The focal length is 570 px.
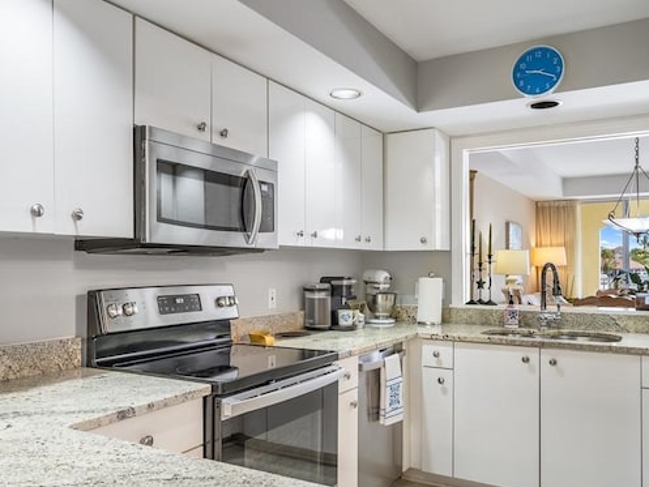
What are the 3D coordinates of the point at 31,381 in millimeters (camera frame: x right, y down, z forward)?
(-891, 422, 1757)

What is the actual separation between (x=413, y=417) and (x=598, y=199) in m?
6.14

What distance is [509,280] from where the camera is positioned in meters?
4.27

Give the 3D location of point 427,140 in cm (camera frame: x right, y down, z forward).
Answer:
(62, -62, 344)

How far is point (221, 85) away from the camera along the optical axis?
228cm

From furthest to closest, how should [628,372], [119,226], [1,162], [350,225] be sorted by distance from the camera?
1. [350,225]
2. [628,372]
3. [119,226]
4. [1,162]

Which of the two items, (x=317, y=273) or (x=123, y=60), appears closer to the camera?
(x=123, y=60)

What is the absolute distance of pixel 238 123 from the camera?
7.78 ft

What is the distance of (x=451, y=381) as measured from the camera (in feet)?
9.87

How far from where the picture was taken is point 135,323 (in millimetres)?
2168

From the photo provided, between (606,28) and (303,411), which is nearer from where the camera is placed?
(303,411)

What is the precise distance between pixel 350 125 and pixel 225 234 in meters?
1.32

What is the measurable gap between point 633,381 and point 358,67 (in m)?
1.89

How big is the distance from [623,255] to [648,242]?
26.7 inches

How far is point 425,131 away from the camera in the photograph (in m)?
3.46

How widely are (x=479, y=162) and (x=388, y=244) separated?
7.41 ft

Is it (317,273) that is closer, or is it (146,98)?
(146,98)

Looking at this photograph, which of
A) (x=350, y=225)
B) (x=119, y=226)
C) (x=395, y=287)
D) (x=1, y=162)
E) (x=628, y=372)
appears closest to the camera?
(x=1, y=162)

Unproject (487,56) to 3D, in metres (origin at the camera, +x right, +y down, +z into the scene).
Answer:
(0.83, -0.95, 2.91)

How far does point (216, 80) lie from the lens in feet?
7.40

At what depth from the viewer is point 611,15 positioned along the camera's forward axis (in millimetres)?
2539

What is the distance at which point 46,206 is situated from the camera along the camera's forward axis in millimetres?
1632

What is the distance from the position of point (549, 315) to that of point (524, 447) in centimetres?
83
